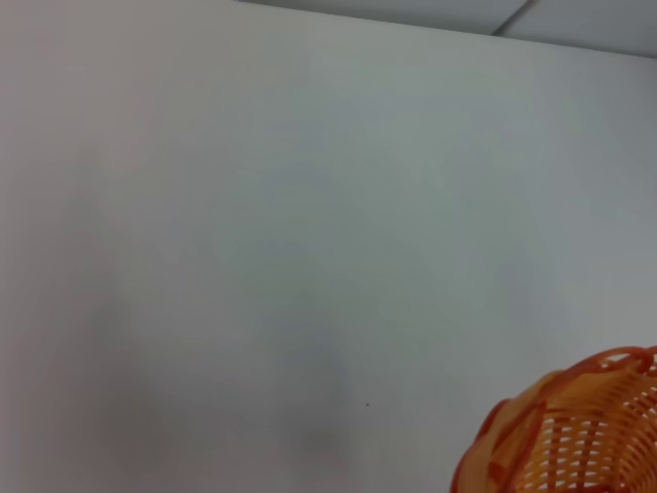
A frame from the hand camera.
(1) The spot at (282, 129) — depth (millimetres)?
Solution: 402
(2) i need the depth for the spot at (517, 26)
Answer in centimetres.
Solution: 55.5
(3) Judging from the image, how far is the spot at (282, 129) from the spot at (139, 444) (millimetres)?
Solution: 206
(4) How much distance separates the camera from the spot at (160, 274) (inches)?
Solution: 13.2
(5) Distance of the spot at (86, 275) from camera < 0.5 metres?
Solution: Yes
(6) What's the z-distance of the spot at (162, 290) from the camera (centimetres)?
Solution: 33.3
